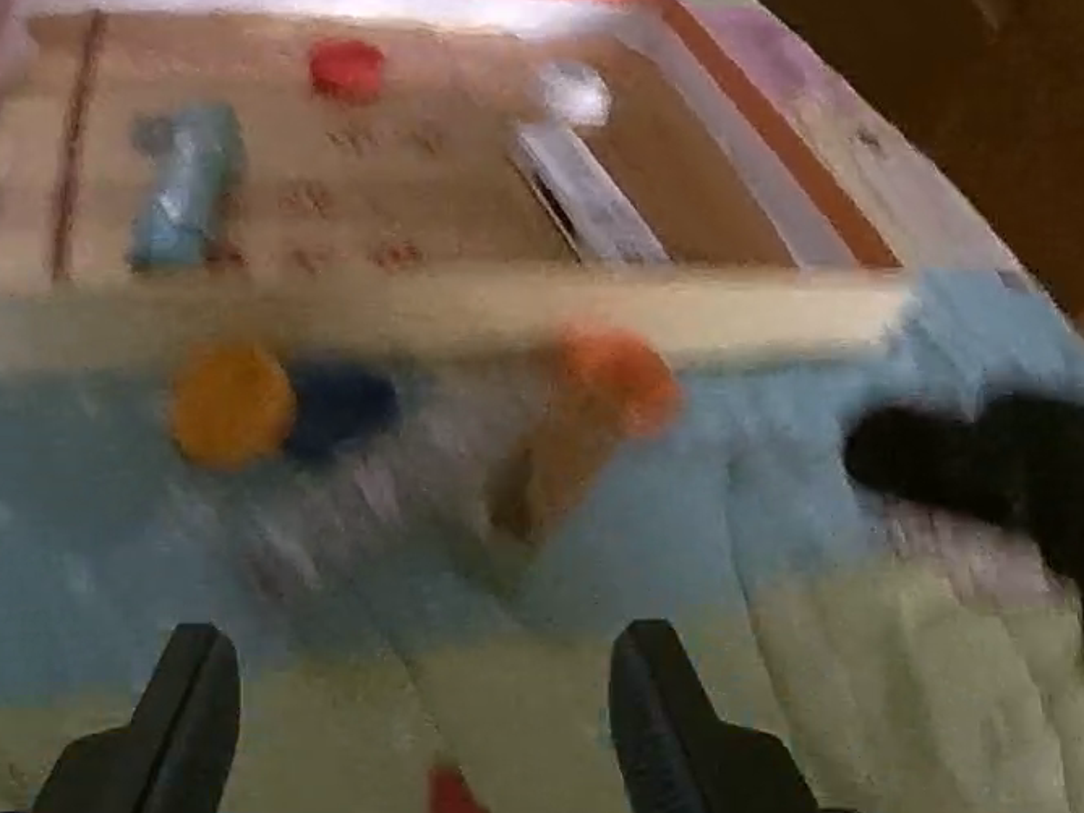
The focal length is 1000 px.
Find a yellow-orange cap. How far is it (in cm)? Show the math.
Pixel: (229, 404)
Opposite edges: (233, 342), (233, 472)
Span in pixels = 472 - 342 = 130 px
True span ≈ 3.2 cm
Depth = focal length × true span / span in pixels = 1000 × 3.2 / 130 = 24.6 cm
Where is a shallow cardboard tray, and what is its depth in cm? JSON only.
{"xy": [379, 331], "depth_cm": 25.6}
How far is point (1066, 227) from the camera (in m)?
0.621
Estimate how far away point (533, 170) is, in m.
0.333
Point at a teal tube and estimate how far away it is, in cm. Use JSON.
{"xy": [185, 190], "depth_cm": 28.7}
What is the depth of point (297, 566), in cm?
19.9
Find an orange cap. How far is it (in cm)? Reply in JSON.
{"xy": [614, 376], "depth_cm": 26.1}
